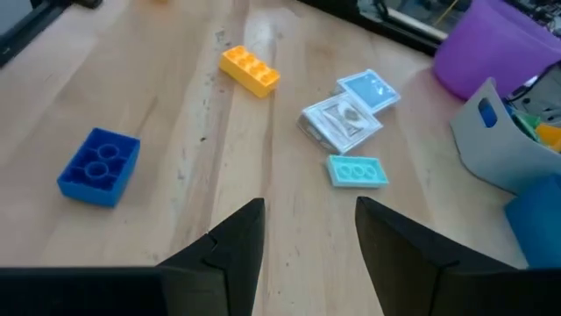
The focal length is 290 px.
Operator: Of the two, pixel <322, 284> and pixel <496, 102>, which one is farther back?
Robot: Probably pixel <496, 102>.
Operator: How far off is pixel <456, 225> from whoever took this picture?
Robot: That's 0.319 m.
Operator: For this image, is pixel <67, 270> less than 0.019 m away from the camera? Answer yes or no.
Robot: No
